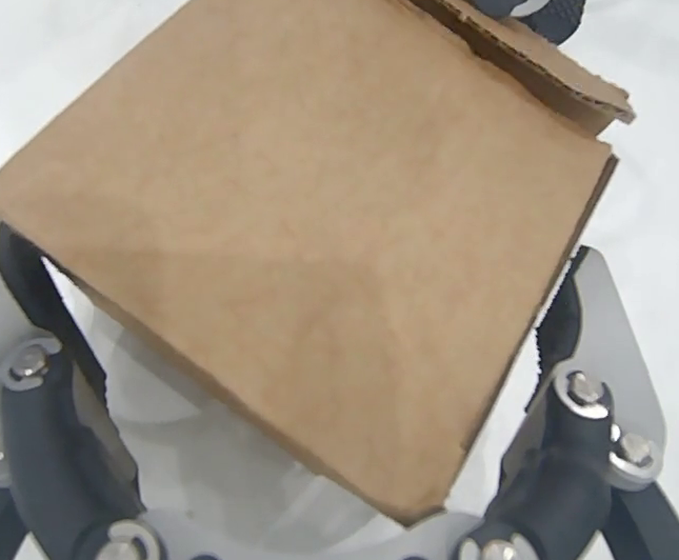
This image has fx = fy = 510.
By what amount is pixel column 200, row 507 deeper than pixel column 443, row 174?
3.9 centimetres
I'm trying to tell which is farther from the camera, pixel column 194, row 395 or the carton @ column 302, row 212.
pixel column 194, row 395
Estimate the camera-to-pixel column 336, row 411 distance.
8.3 centimetres
